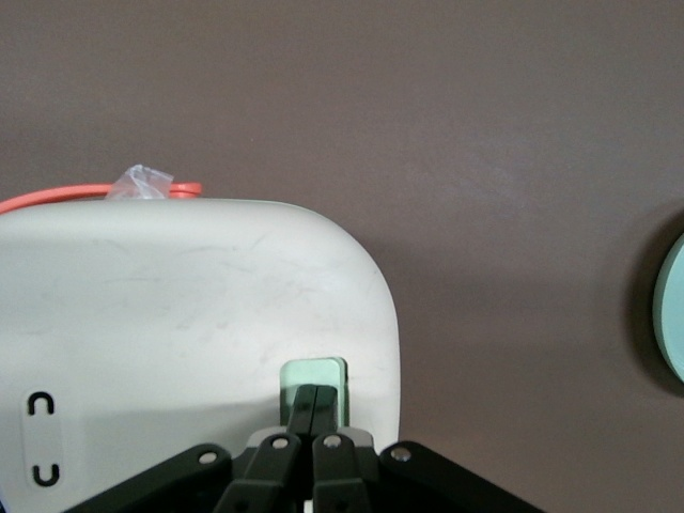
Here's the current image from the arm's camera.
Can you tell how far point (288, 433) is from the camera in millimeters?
~115mm

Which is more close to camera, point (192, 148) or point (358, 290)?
Point (358, 290)

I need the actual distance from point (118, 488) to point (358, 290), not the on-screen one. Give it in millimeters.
~95mm

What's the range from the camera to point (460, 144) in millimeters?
~345mm

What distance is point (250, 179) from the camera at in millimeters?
~322mm

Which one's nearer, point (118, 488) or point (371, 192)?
Point (118, 488)

